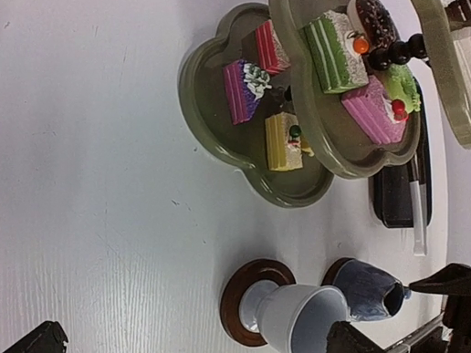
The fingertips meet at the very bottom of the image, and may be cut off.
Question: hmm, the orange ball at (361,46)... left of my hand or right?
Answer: right

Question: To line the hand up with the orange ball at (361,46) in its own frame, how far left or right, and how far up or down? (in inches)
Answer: right: 5.2 and up: 3.8

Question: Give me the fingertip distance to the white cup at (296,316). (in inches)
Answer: 7.5

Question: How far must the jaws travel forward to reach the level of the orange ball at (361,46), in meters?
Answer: 0.174

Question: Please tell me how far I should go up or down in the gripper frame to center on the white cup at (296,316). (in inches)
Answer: down: 4.9

